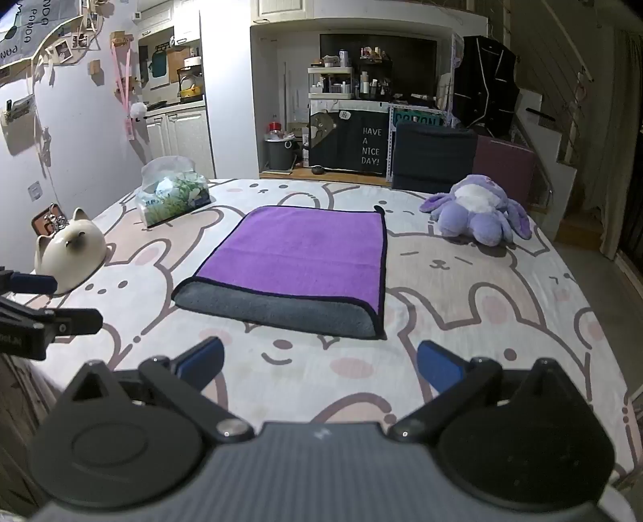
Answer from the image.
- What depth would a depth sensor at the camera report for the spot at 267,135? Roughly is fine.
- Estimated at 228 centimeters.
- Tell me the distance from the viewpoint to the spot at 411,56. Roughly is fine.
- Somewhere near 185 centimeters.
- whats closer to the camera the spot at 254,81 or the spot at 74,366
- The spot at 74,366 is closest.
- Hey, which is nearer the camera, the spot at 258,320 or the spot at 271,158?
- Should be the spot at 258,320.
- What's the distance to the spot at 162,121 from the camera position? Roughly is fine.
- 219 centimeters from the camera.
- How far do you reckon the spot at 254,81 is from the spot at 267,135? Roughly is fine.
- Looks like 49 centimeters.
